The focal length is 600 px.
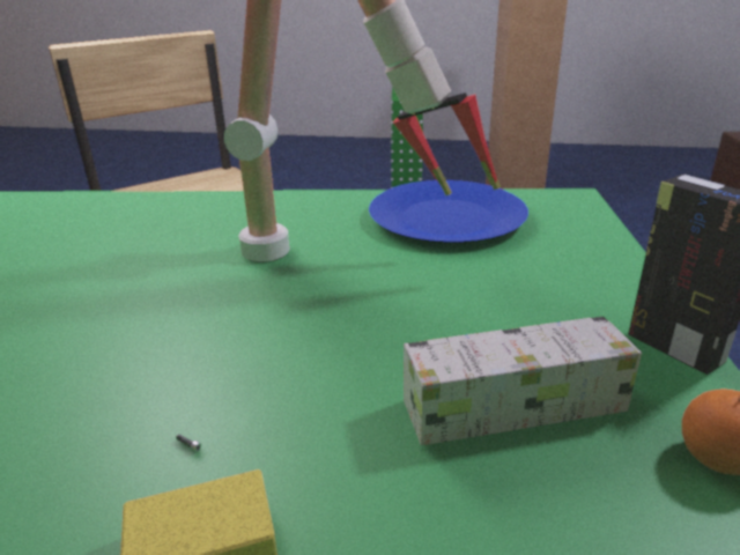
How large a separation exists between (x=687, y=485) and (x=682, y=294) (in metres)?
0.203

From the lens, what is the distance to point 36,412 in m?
0.594

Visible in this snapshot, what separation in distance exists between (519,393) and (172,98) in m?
1.453

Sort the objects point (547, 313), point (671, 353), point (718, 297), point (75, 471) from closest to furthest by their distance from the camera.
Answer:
point (75, 471) → point (718, 297) → point (671, 353) → point (547, 313)

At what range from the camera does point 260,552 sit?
1.388ft

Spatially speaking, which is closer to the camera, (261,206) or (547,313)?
(547,313)

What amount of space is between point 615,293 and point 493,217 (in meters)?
0.266

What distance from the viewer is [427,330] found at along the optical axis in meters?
0.704

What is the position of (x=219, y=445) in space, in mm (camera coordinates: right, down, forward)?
(-138, 153, 547)

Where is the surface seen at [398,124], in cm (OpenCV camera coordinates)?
(3.7, -20.0, 78.2)

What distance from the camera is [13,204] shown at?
3.592 ft

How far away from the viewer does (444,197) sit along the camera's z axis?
41.66 inches

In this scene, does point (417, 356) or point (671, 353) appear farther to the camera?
point (671, 353)

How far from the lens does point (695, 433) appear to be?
493 millimetres

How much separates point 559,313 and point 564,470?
255mm

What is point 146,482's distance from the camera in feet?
1.677

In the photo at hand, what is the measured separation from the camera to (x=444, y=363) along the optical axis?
53.3 centimetres
